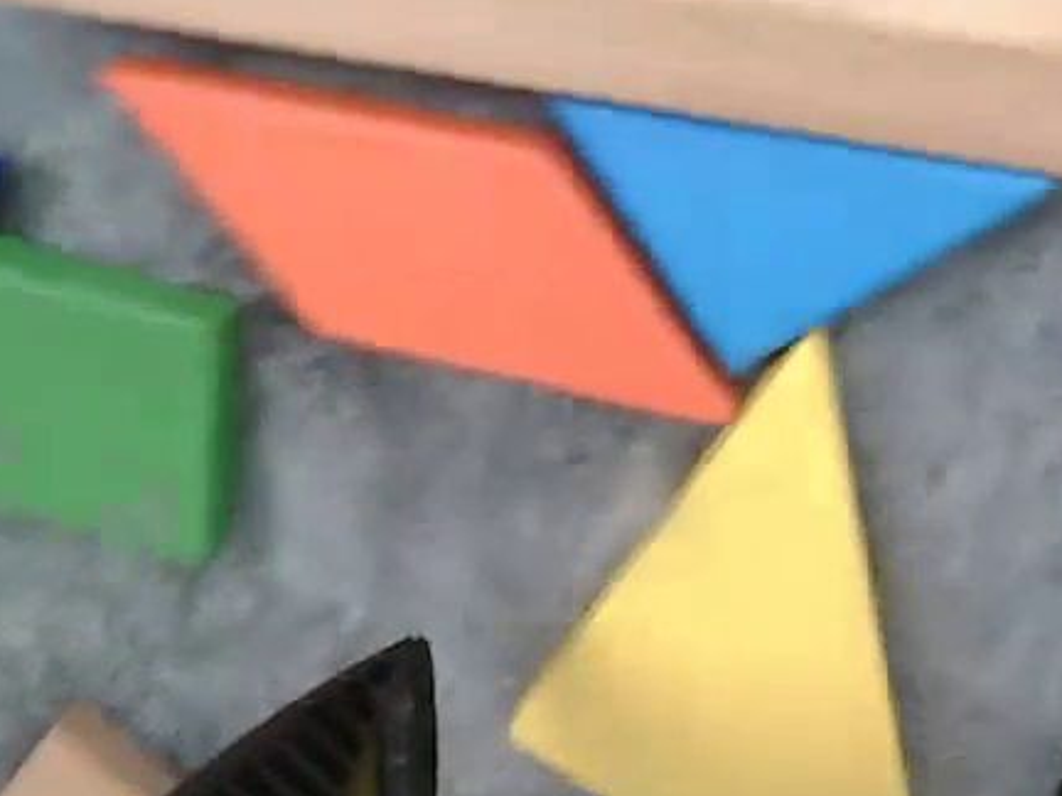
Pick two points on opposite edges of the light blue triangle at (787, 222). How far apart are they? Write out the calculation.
True size ≈ 2.2 cm
Edge pixels: (767, 349), (802, 136)
Size in pixels = √((802 - 767)² + (349 - 136)²) = 216 px
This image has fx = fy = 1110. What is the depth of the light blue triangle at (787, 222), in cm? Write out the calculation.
Distance = focal length × true size / size in pixels = 1110 × 2.2 / 216 = 11.3 cm
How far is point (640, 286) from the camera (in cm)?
11.8
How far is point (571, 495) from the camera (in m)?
0.140
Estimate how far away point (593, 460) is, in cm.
13.7
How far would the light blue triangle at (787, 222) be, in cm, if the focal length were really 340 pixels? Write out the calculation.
Distance = focal length × true size / size in pixels = 340 × 2.2 / 216 = 3.5 cm
